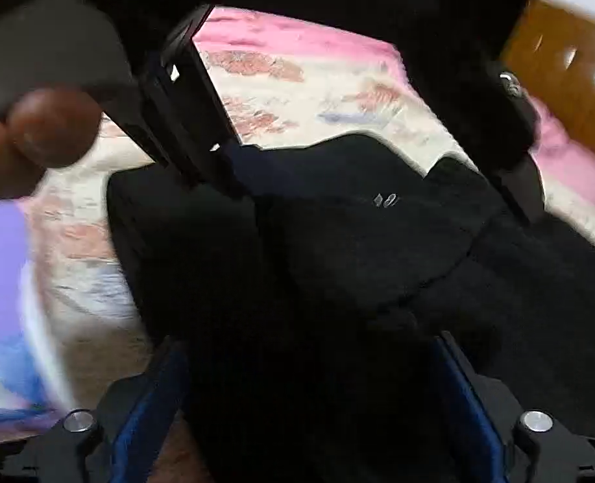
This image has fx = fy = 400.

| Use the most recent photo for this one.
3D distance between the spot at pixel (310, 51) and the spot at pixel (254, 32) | 19.2 centimetres |
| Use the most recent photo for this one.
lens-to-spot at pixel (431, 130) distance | 53.6 centimetres |
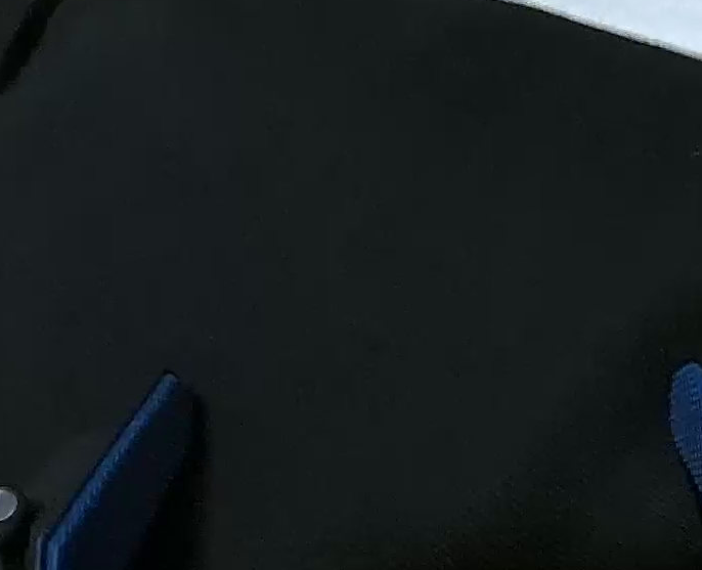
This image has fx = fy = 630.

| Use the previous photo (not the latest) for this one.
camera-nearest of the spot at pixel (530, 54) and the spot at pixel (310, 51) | the spot at pixel (310, 51) |
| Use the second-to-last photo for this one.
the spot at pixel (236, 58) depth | 54.6 centimetres |
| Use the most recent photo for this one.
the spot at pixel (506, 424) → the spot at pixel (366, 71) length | 9.2 centimetres |
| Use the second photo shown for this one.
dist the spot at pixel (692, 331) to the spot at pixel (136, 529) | 10.3 centimetres |
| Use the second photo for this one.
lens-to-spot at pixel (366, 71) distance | 15.0 centimetres |
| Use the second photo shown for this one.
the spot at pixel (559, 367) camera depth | 11.0 centimetres |
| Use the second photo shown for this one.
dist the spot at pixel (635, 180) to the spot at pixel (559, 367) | 4.4 centimetres |
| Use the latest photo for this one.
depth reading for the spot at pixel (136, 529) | 9.0 centimetres |
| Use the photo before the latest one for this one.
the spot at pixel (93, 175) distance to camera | 28.1 centimetres |
